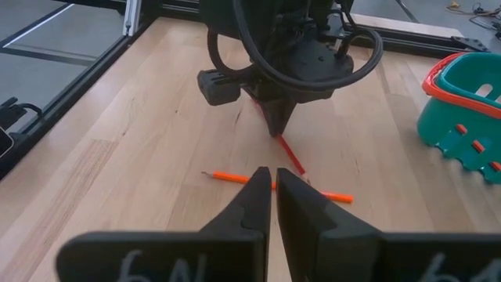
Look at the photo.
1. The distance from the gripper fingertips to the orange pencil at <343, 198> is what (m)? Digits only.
0.207
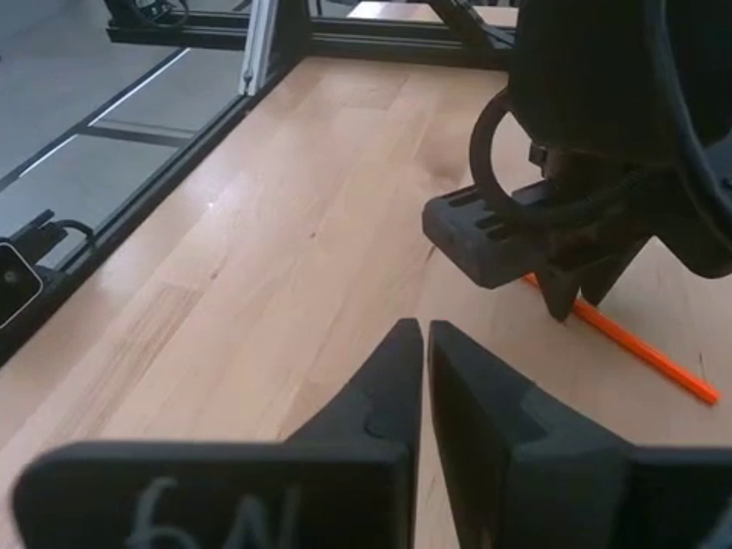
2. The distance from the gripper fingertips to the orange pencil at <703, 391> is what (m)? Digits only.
0.219
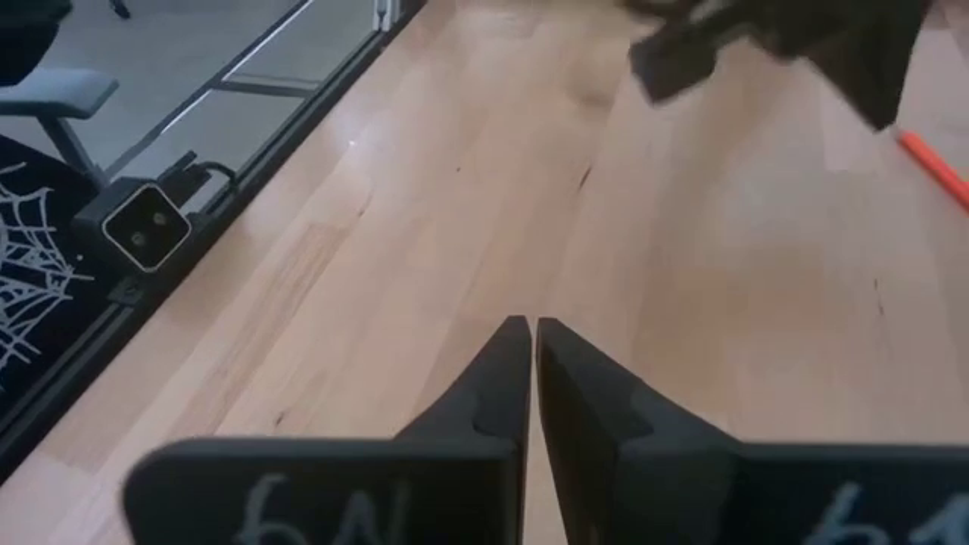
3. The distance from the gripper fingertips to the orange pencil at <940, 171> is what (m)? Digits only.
0.328
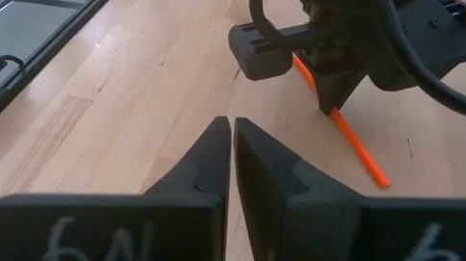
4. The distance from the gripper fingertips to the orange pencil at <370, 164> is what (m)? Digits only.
0.198
